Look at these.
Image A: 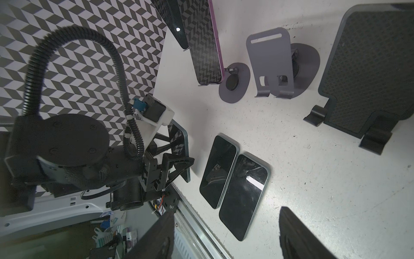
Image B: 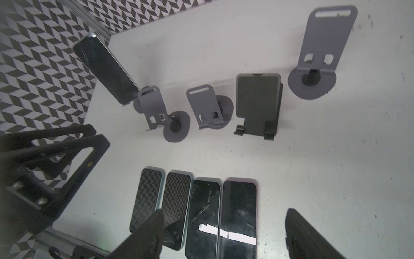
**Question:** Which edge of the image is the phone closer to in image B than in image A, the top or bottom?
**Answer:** top

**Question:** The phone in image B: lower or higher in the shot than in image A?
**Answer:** higher

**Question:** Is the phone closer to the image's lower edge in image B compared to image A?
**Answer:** no

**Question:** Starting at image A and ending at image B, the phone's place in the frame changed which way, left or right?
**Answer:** left

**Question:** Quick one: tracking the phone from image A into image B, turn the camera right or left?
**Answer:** left

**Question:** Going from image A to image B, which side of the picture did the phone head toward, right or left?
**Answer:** left

